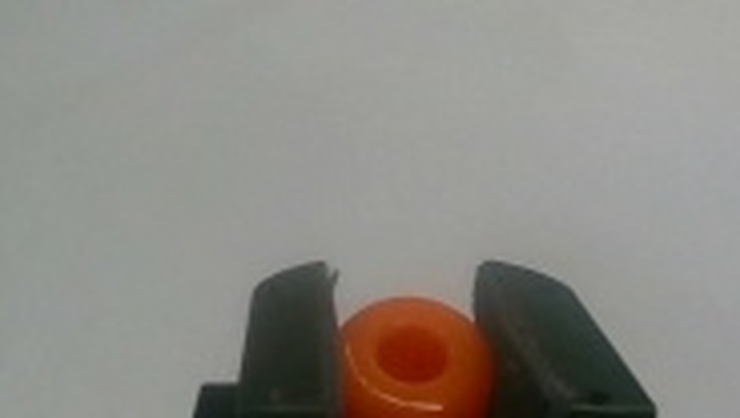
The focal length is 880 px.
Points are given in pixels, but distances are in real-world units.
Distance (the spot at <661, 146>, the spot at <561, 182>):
0.03 meters
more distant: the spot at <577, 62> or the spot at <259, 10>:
the spot at <259, 10>
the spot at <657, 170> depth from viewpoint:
0.25 meters
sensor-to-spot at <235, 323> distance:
0.22 meters
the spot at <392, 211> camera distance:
0.25 meters
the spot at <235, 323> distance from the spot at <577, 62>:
0.15 meters
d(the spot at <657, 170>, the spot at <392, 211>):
0.08 meters
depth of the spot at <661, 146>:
0.26 meters
